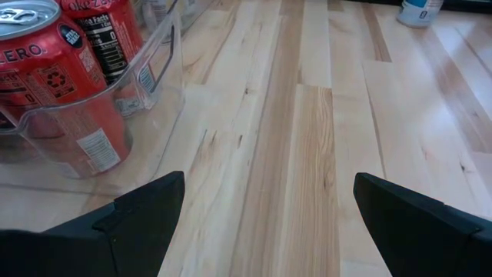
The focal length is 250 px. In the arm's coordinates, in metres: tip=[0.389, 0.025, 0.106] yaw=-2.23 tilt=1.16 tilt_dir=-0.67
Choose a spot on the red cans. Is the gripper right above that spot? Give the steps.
Red cans: at (62, 85)
Spot straight below the gripper: (262, 266)
Offset right in the image ~ -0.122 m
Offset up in the image ~ 0.064 m
Image right, in the arm's axes = (cos(yaw), sin(yaw)) = (cos(-2.23), sin(-2.23)) = (-0.612, -0.790)
Image up, in the arm's axes = (-sin(yaw), cos(yaw)) = (0.790, -0.612)
Move = offset right * image right + offset up * image up = -0.122 * (-0.612, -0.790) + 0.064 * (0.790, -0.612) = (0.125, 0.057) m
Goal = tip + move = (0.389, 0.025) + (0.125, 0.057) = (0.514, 0.082) m
Distance to move = sqrt(0.125**2 + 0.057**2) = 0.137 m
Lined up (within 0.02 m)? 0.137 >= 0.02, so no
